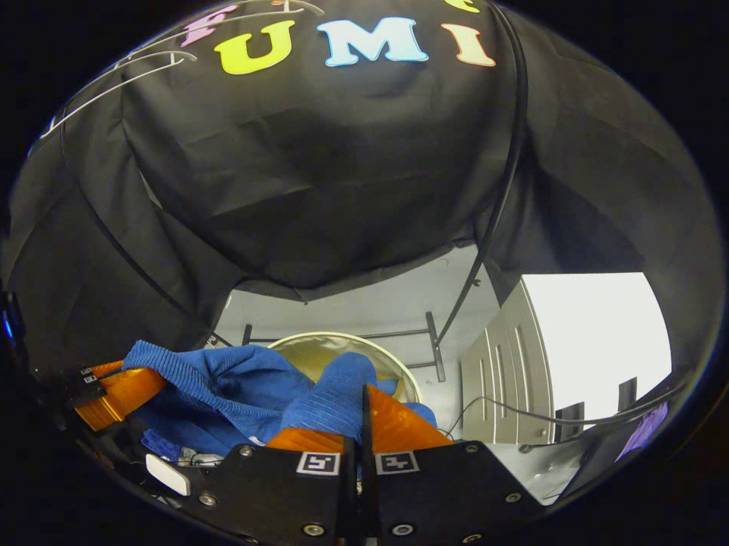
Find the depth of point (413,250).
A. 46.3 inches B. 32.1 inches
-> A. 46.3 inches
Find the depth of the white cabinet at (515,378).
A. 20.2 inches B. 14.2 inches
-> B. 14.2 inches
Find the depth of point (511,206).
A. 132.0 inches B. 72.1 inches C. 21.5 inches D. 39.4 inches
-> D. 39.4 inches
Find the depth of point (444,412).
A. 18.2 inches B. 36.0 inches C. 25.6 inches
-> C. 25.6 inches
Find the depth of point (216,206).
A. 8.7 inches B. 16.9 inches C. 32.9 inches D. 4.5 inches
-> C. 32.9 inches
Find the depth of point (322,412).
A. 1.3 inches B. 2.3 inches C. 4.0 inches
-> C. 4.0 inches
